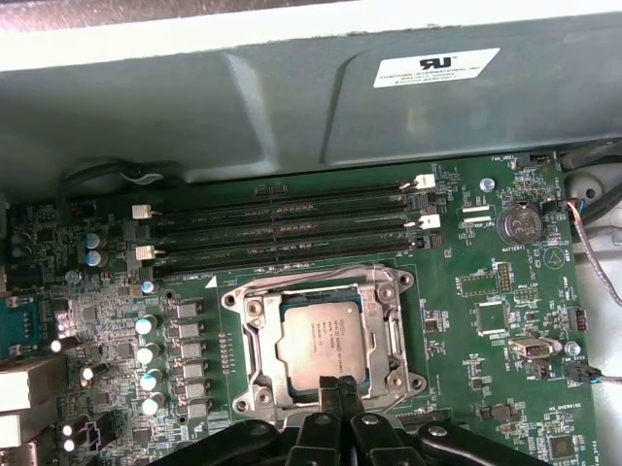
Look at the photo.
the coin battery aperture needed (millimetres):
24
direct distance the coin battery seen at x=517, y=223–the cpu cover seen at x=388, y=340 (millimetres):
93
